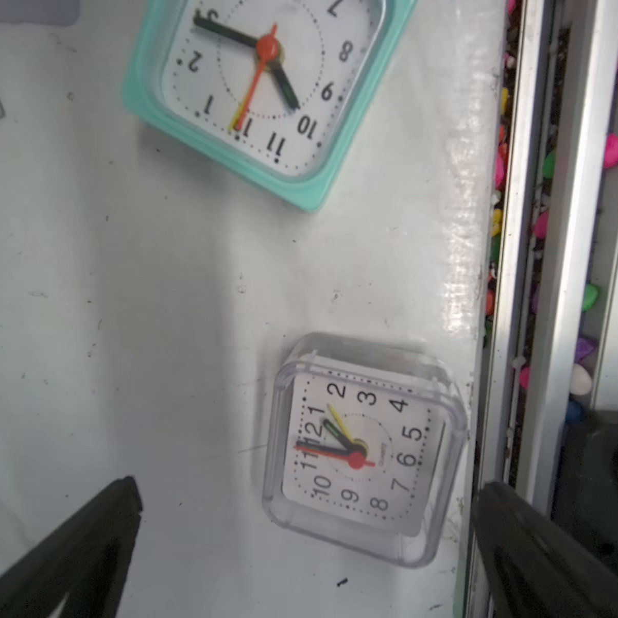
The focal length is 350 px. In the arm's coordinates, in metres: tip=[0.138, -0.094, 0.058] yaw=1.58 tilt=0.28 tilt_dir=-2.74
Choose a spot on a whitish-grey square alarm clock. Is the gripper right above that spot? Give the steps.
Whitish-grey square alarm clock: pixel (363, 452)
Where the gripper would land: (322, 435)
Gap right in the image ≈ 0.014 m
Gap up in the image ≈ -0.006 m
Image right, in the arm's axes = (cos(yaw), sin(yaw)) = (cos(1.58), sin(1.58)) = (-0.009, 1.000)
Image up, in the arm's axes = (-sin(yaw), cos(yaw)) = (-1.000, -0.009)
Move = gap right · image right + gap up · image up = 0.014 · (-0.009, 1.000) + (-0.006) · (-1.000, -0.009) = (0.006, 0.014) m
Target = tip + move = (0.138, -0.094) + (0.006, 0.014) = (0.144, -0.080) m
Length of the move = √(0.006² + 0.014²) = 0.015 m
Lined up (within 0.02 m)? 0.015 < 0.02, so yes
